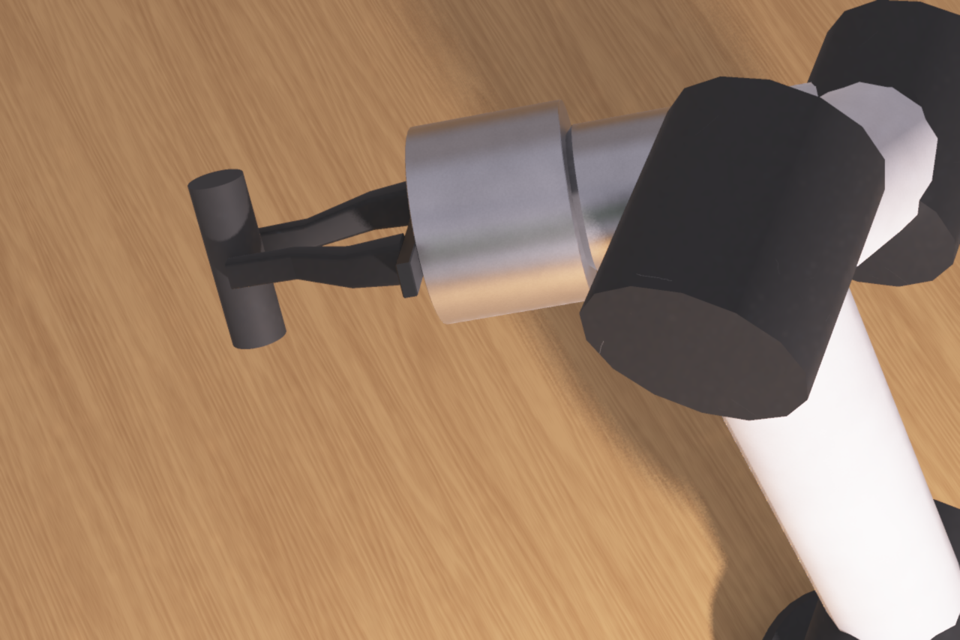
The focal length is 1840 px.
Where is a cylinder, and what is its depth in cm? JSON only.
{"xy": [231, 240], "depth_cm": 75.8}
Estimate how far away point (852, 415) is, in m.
0.647
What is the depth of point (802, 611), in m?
0.925
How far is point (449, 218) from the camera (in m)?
0.718
